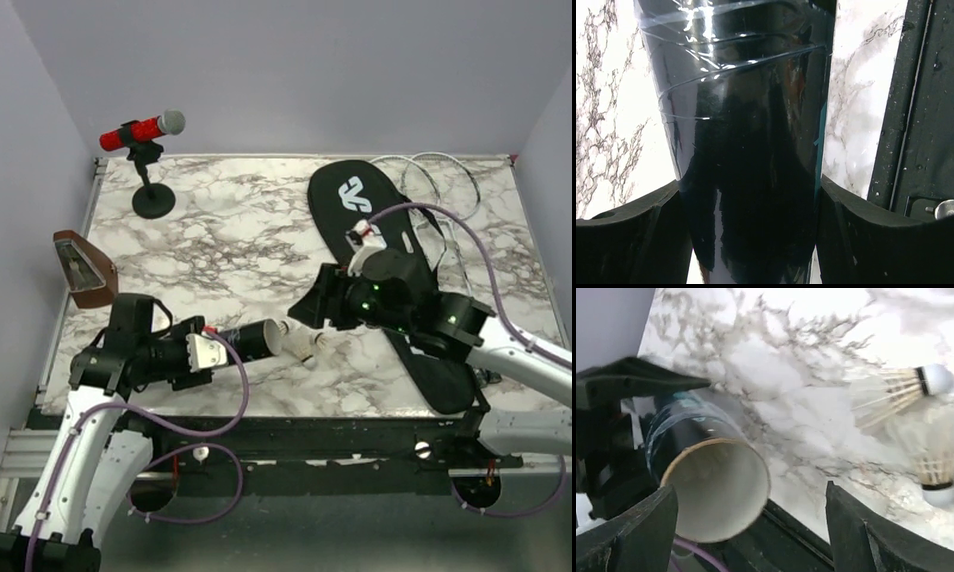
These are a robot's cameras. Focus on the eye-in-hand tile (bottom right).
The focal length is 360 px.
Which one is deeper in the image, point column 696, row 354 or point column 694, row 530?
Point column 696, row 354

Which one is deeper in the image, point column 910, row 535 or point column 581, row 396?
Point column 581, row 396

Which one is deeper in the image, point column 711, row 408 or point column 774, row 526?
Point column 774, row 526

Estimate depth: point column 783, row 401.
Roughly 437 mm

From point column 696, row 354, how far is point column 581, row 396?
Roughly 312 mm

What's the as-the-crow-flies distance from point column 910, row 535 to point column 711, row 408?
Roughly 204 mm

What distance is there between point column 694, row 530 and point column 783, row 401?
Roughly 255 mm

